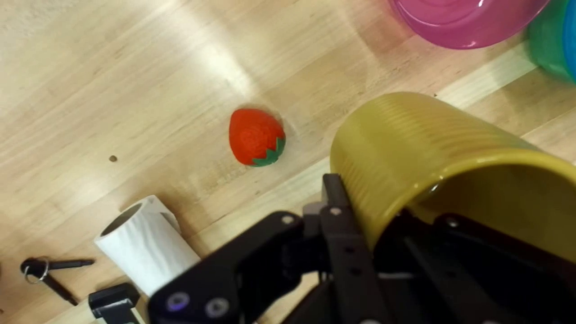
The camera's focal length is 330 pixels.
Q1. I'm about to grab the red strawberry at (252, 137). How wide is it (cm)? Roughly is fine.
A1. 4 cm.

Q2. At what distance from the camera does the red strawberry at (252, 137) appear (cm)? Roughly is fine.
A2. 25 cm.

